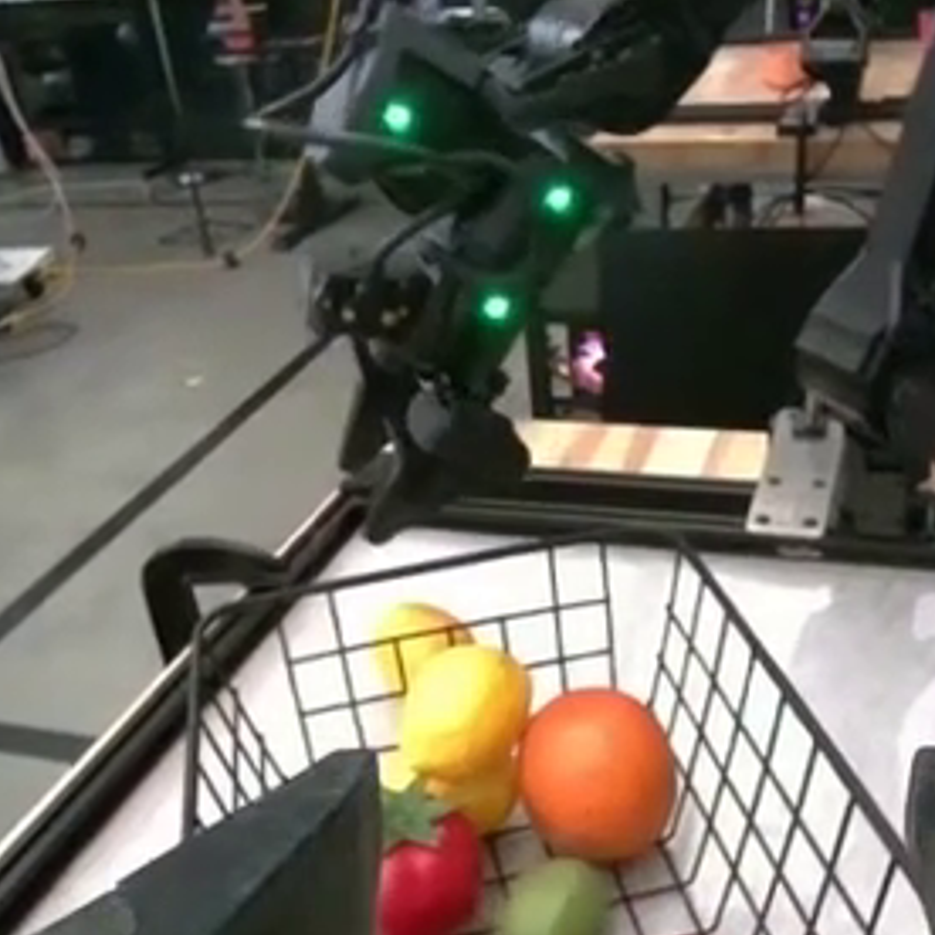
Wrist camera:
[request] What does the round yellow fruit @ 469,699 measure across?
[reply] 5.4 cm.
